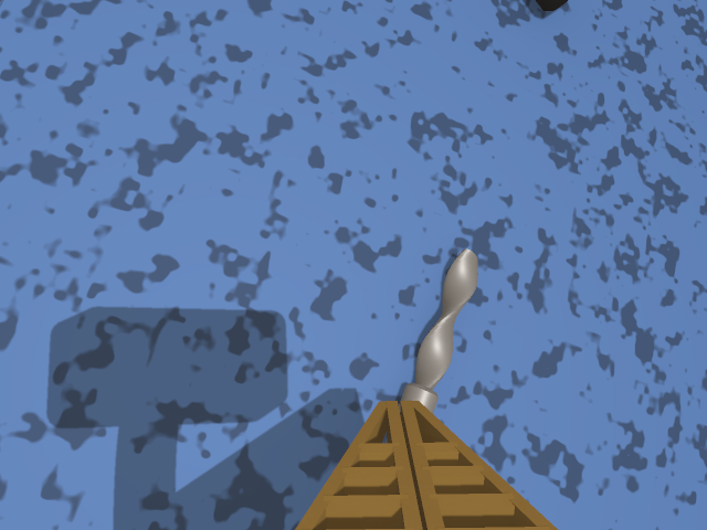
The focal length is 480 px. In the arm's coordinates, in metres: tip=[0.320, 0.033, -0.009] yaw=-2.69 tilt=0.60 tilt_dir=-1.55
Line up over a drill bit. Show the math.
Drill bit: pixel (442, 332)
Where the gripper would land if lowered vertically: (346, 396)
Gap right in the image: about 0.029 m
Gap up in the image: about 0.019 m
Image right, in the arm's axes = (cos(yaw), sin(yaw)) = (cos(-2.69), sin(-2.69)) = (-0.900, -0.436)
Image up, in the arm's axes = (-sin(yaw), cos(yaw)) = (0.436, -0.900)
Move = gap right * image right + gap up * image up = 0.029 * (-0.900, -0.436) + 0.019 * (0.436, -0.900) = (-0.018, -0.030) m
New position = tip + move = (0.320, 0.033) + (-0.018, -0.030) = (0.302, 0.003) m
Distance to move = sqrt((-0.018)^2 + (-0.030)^2) = 0.035 m
Lined up already (within 0.02 m)? 0.035 >= 0.02, so no
